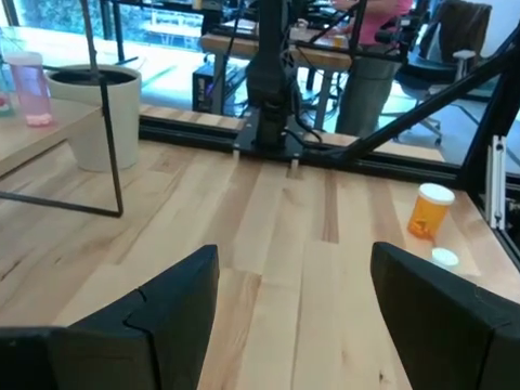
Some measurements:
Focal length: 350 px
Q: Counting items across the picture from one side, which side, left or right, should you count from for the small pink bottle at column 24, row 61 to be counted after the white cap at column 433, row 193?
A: Right
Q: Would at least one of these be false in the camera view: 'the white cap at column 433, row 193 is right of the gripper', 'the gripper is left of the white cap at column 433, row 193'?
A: No
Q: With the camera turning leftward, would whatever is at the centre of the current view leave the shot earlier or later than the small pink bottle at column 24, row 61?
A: Earlier
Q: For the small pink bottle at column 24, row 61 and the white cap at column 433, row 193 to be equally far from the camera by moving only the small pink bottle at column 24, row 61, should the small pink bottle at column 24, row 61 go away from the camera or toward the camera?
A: Away from the camera
